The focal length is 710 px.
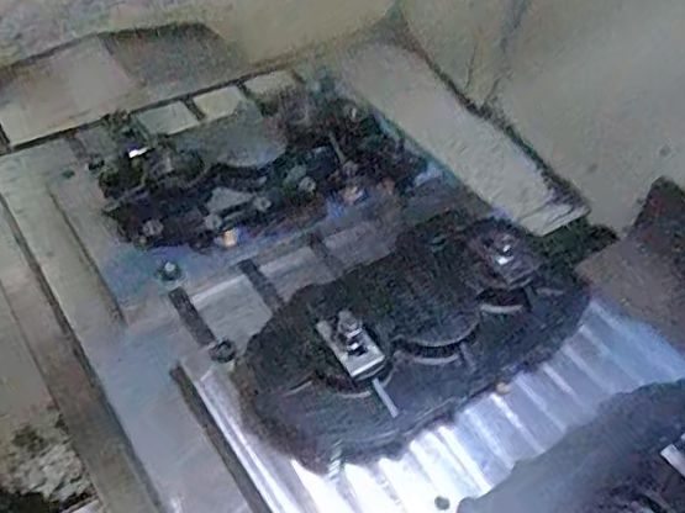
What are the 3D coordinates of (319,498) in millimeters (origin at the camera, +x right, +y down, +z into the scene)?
(-23, 235, 685)

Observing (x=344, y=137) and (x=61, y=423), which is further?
(x=61, y=423)

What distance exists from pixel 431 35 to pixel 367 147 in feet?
3.507

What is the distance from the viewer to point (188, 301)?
87.4 cm

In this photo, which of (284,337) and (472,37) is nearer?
(284,337)

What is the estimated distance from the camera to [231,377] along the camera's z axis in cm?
77.1

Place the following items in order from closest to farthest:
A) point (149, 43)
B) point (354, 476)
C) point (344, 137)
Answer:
point (354, 476)
point (344, 137)
point (149, 43)

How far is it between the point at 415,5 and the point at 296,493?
1.514 meters

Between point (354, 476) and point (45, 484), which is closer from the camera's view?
point (354, 476)

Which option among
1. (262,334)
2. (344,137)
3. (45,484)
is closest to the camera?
(262,334)

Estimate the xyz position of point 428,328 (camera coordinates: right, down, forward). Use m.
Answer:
(0.094, 0.078, 0.765)

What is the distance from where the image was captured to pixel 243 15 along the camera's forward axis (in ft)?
5.836

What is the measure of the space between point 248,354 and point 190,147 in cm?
34.4

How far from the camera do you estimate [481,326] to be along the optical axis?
0.780 metres

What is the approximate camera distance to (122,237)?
91.9 centimetres

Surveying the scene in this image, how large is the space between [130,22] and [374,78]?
714mm

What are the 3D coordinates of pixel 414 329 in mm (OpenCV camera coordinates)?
(77, 79, 758)

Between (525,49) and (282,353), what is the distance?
1426mm

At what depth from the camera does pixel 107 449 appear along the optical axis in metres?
1.285

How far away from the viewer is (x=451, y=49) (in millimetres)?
1943

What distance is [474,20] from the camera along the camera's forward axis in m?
1.879

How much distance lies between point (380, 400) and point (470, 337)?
0.452 ft

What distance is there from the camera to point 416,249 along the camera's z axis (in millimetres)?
799
